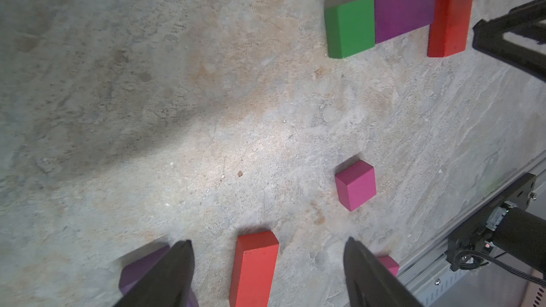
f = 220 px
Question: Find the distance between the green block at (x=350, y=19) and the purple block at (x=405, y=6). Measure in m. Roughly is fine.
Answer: 0.05 m

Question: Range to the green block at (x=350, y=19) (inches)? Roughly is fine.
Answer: 5 in

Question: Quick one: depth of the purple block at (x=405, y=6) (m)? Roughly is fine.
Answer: 0.15 m

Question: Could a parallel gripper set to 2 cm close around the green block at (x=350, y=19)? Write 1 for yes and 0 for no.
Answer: 0

